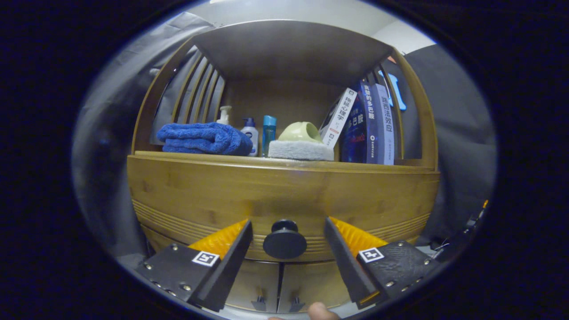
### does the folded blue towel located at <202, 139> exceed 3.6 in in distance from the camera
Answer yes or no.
Yes.

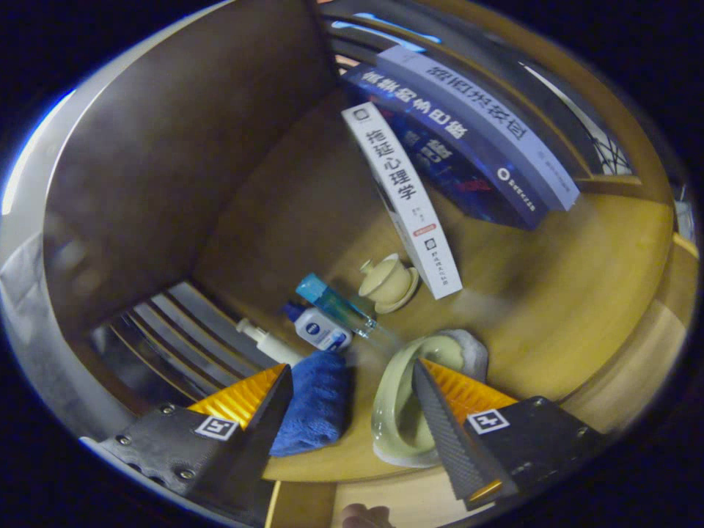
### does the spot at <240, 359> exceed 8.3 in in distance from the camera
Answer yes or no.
Yes.

